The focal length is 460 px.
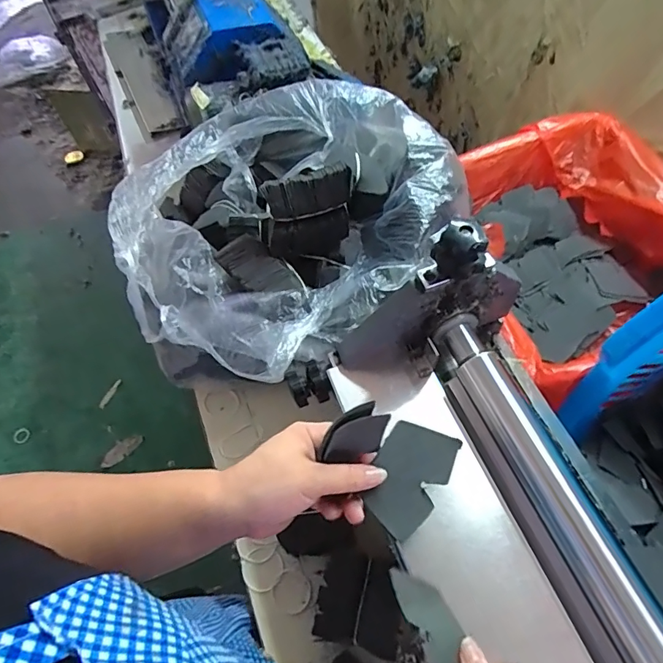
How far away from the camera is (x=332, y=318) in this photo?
50.8 cm

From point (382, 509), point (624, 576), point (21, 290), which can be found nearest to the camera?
point (382, 509)

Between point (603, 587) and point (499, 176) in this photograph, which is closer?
point (603, 587)

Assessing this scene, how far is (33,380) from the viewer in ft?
4.491

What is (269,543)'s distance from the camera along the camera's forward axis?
55.7 centimetres

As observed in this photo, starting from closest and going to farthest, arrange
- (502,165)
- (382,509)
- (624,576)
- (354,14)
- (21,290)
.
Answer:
(382,509), (624,576), (502,165), (354,14), (21,290)

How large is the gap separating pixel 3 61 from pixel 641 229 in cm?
226.0

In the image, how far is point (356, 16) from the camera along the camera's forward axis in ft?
3.933

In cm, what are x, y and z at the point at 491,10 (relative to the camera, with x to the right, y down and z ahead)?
(28.3, -56.5, 80.8)

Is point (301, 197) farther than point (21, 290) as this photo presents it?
No

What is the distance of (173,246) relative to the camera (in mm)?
551

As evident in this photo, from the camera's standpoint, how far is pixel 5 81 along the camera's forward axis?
5.723ft

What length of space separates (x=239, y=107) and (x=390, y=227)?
0.276 m

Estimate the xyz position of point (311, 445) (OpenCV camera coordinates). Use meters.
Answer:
(-0.015, 0.086, 0.347)

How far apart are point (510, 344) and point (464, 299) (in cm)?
15.1

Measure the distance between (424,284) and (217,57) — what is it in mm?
561

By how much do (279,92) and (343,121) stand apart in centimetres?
9.9

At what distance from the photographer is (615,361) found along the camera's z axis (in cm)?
47.1

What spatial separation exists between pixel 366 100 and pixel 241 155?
0.182 meters

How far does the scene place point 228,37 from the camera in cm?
69.5

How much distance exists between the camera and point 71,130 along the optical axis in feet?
5.564

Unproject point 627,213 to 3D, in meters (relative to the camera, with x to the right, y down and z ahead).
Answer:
(0.423, -0.168, 0.655)

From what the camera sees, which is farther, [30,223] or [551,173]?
[30,223]
